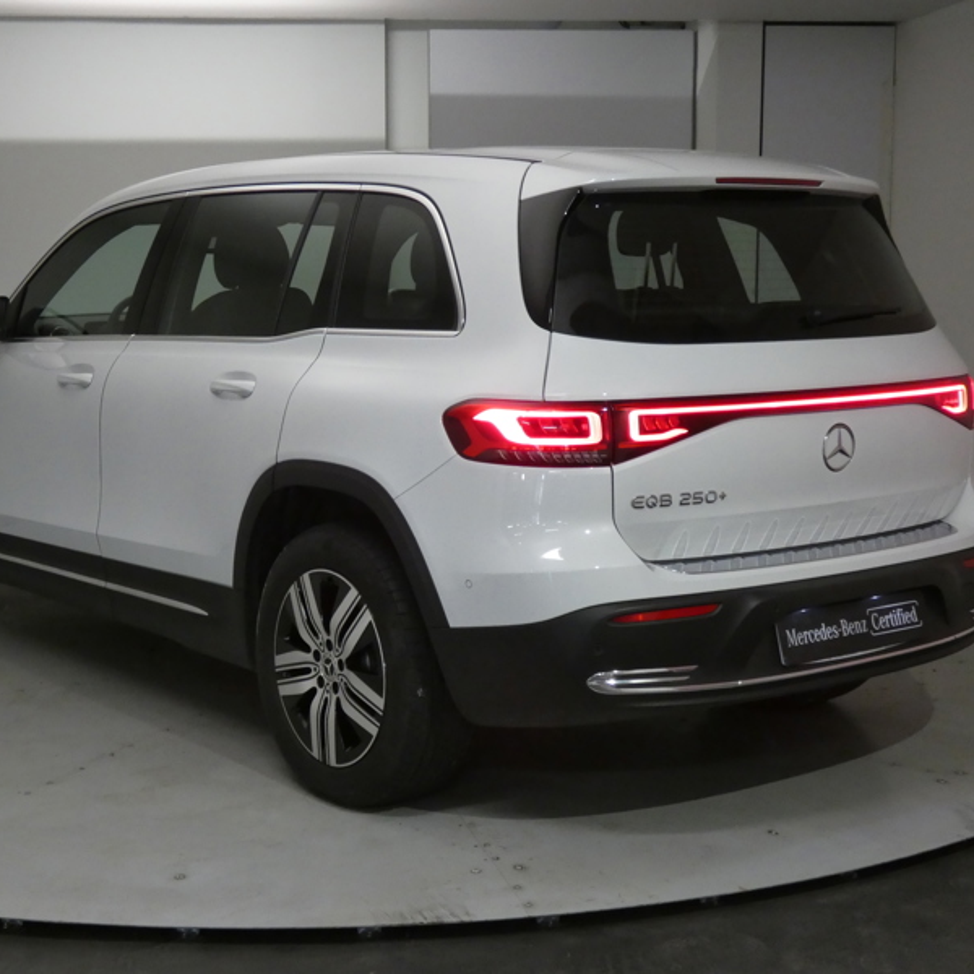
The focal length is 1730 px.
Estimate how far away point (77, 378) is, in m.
5.28
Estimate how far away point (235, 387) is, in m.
4.56
